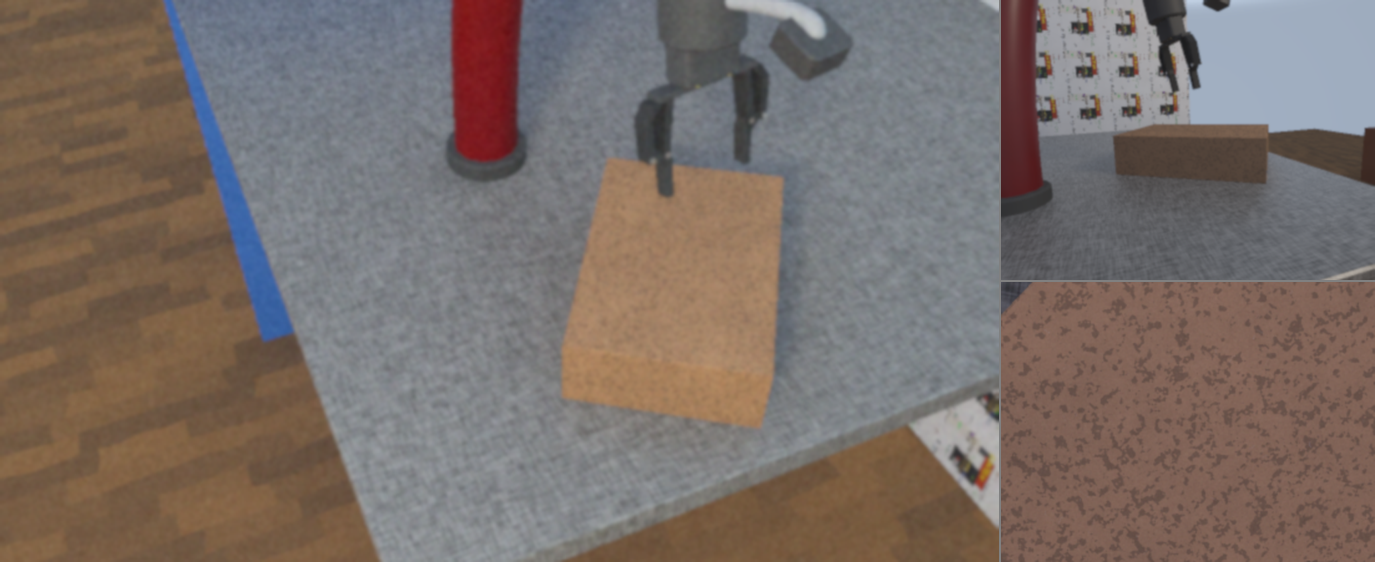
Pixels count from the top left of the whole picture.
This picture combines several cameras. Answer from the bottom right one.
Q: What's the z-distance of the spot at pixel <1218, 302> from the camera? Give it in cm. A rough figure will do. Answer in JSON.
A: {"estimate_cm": 23}
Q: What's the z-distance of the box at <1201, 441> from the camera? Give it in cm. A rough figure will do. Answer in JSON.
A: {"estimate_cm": 24}
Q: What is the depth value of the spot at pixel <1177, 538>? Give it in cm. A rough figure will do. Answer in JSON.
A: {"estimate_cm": 25}
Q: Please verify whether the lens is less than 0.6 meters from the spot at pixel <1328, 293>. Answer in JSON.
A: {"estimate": true}
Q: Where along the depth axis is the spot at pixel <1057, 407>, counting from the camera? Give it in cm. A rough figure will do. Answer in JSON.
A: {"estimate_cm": 23}
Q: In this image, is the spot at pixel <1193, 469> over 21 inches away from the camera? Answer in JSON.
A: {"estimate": false}
